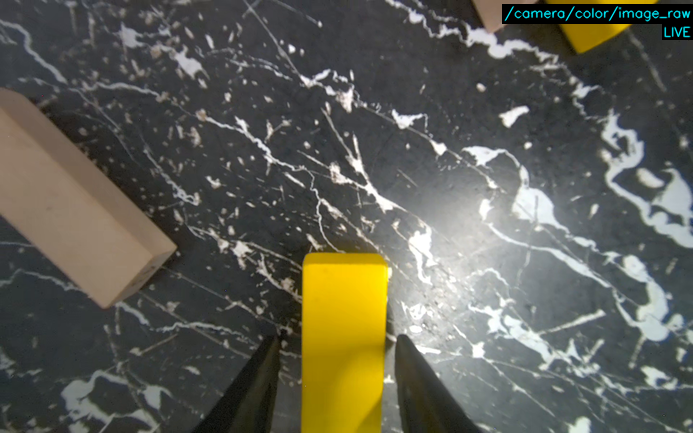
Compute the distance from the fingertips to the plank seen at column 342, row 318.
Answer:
Estimated at 0.028 metres.
